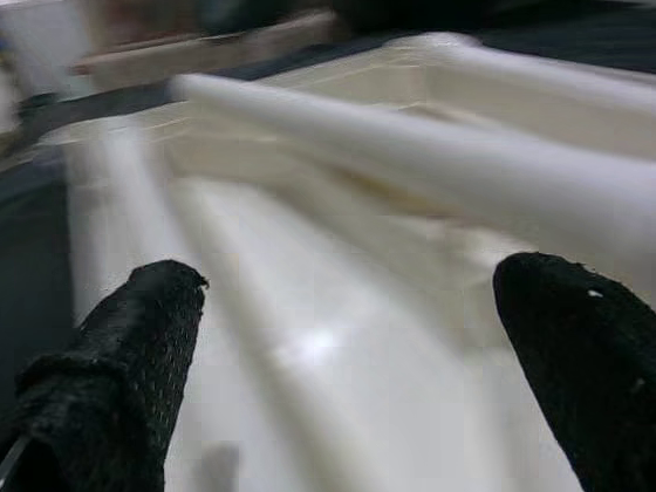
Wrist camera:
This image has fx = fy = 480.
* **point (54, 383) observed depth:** 2.4 inches
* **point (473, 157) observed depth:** 6.0 inches
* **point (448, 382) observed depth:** 6.5 inches
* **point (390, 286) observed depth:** 8.3 inches
